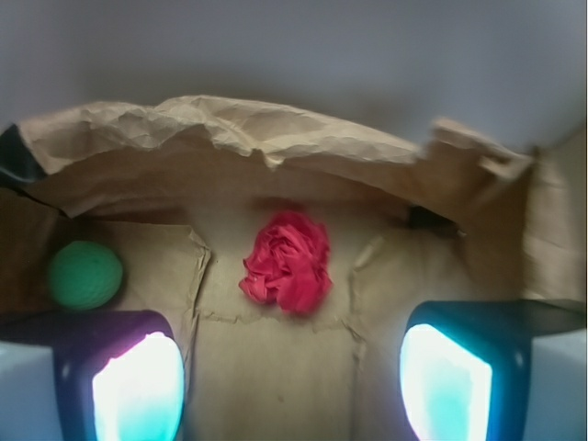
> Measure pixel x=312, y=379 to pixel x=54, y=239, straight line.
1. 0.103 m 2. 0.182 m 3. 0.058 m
2.
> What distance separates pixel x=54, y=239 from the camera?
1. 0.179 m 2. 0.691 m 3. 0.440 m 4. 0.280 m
1.
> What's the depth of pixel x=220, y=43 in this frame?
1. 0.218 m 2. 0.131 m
2.
